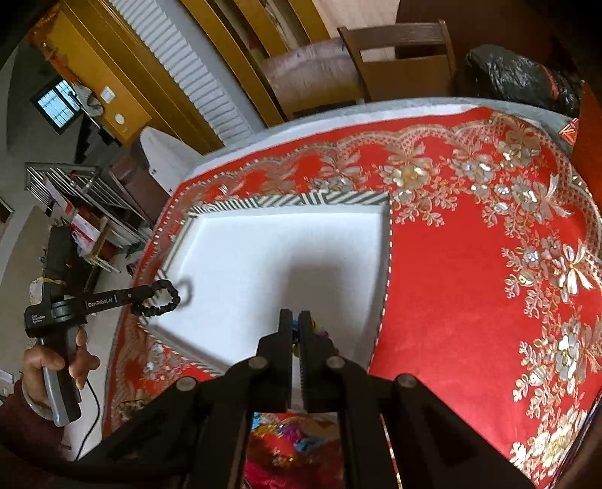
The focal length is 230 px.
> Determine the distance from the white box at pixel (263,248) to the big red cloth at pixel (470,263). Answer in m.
0.25 m
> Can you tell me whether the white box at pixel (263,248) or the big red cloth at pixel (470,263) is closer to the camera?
the big red cloth
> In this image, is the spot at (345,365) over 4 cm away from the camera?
yep
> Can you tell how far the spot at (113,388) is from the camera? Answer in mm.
304 mm
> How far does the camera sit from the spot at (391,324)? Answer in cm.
20 cm
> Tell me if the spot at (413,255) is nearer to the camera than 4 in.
nope
